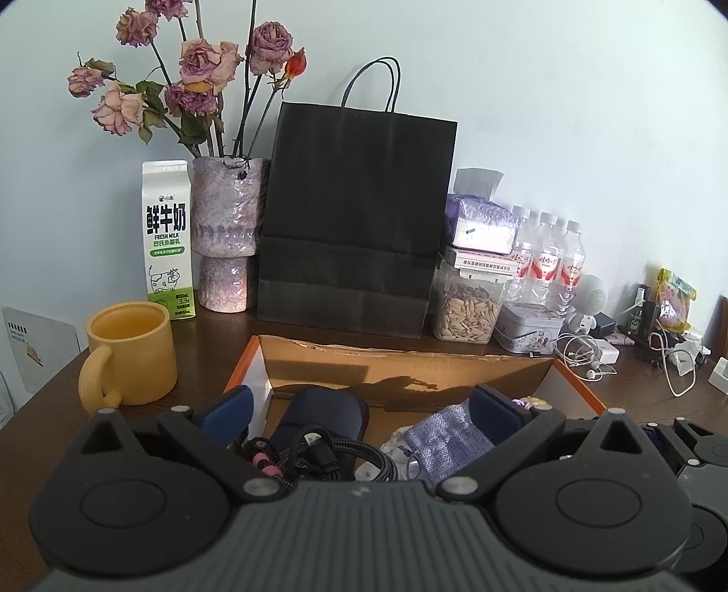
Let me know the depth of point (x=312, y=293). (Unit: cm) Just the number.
50.4
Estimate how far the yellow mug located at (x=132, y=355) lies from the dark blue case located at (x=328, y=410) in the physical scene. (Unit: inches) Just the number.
7.6
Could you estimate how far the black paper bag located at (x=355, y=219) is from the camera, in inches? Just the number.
18.5
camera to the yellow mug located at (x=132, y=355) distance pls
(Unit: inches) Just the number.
10.3
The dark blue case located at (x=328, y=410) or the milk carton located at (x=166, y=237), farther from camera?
milk carton
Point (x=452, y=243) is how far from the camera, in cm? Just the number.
45.5
